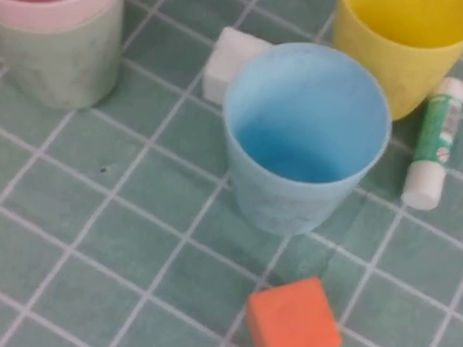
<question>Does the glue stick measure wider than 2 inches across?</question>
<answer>No</answer>
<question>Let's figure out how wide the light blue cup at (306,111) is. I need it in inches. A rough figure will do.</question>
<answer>4</answer>
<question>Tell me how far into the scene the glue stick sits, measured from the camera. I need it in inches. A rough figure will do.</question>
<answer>16</answer>
